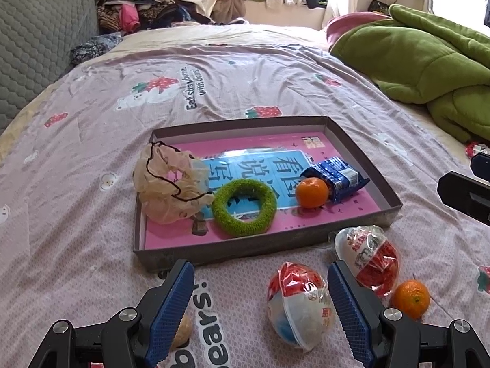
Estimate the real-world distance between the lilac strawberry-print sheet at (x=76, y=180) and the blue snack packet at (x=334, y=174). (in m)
0.362 m
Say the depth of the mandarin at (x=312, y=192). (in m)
0.279 m
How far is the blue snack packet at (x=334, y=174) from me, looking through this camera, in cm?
30.1 cm
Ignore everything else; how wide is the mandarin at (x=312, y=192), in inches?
1.5 in
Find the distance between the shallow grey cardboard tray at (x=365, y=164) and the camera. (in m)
0.337 m
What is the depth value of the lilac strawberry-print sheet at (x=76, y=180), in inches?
11.6 in
